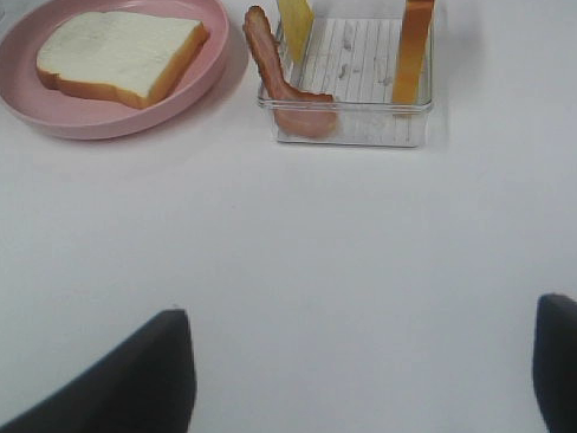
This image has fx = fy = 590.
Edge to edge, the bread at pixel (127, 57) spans 12.9 cm.
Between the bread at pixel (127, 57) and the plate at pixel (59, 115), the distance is 7.4 cm.
